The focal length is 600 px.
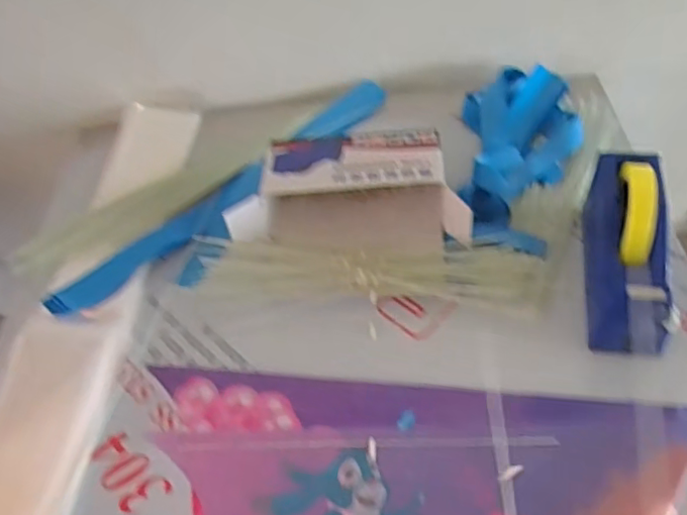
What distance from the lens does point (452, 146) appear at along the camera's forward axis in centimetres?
88.4

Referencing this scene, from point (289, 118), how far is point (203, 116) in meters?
0.166

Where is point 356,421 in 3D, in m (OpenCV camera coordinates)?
(0.013, 0.161, 0.590)

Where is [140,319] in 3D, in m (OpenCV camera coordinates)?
(-0.228, 0.070, 0.691)

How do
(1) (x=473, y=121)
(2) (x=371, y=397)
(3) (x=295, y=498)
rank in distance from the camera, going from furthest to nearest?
(1) (x=473, y=121) > (2) (x=371, y=397) > (3) (x=295, y=498)

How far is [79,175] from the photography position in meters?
0.848

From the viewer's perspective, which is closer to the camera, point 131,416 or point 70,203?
point 131,416

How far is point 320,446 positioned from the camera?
0.575 m

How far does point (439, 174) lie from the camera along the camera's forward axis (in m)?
0.670

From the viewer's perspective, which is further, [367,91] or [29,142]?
[29,142]

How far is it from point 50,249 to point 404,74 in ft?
1.754

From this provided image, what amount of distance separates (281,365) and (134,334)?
17.2 centimetres

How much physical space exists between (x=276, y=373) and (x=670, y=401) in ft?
1.272

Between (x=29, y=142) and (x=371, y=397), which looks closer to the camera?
(x=371, y=397)

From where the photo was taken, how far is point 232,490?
559mm

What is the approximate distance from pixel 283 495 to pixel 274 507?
0.013m

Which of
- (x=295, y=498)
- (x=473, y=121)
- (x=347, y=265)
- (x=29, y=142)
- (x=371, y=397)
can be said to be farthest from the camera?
(x=29, y=142)

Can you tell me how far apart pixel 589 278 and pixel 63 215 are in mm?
676

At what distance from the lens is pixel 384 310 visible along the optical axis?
66.0 centimetres

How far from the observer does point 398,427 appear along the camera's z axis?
58.1 centimetres

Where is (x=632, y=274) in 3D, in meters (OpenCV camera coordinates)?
(0.269, 0.015, 0.548)

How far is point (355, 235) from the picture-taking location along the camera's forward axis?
0.720 m

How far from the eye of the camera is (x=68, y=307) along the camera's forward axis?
0.681 m
